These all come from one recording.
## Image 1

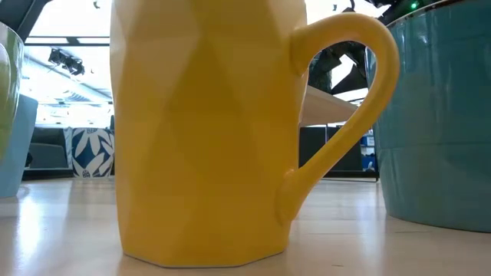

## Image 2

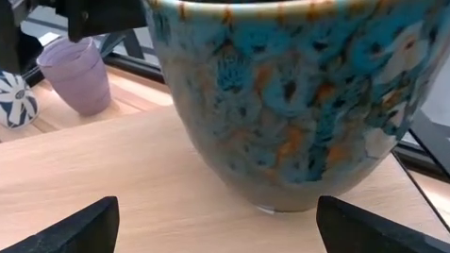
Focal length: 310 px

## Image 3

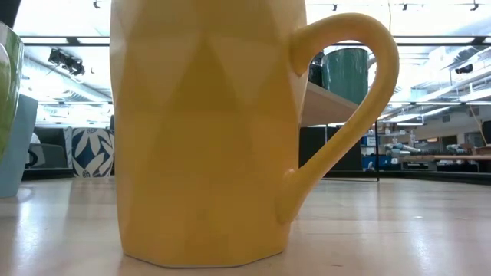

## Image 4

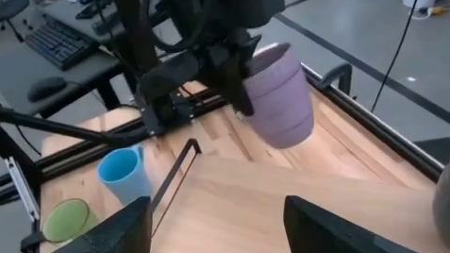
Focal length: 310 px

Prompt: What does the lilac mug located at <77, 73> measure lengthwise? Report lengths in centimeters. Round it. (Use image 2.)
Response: 13

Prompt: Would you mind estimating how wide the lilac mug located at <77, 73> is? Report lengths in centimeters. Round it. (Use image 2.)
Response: 8

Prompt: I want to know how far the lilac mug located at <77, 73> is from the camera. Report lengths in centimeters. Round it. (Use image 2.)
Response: 44

